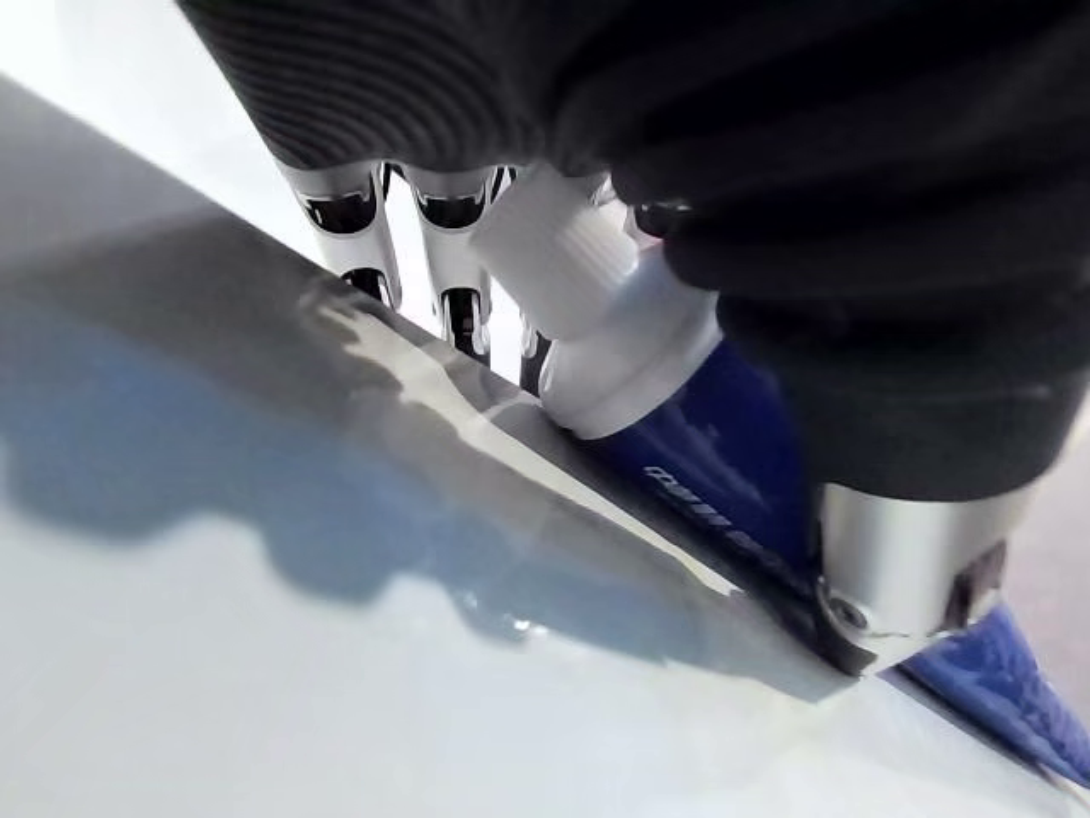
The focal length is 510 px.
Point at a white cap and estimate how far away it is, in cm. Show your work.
Pixel: (562, 259)
Opposite edges: (513, 297), (597, 210)
Apparent span = √((597 - 513)² + (297 - 210)²) = 121 px
True span ≈ 2.3 cm
Distance = focal length × true span / apparent span = 510 × 2.3 / 121 = 9.7 cm
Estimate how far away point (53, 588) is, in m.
0.06
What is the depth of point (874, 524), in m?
0.10
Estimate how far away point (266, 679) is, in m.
0.06
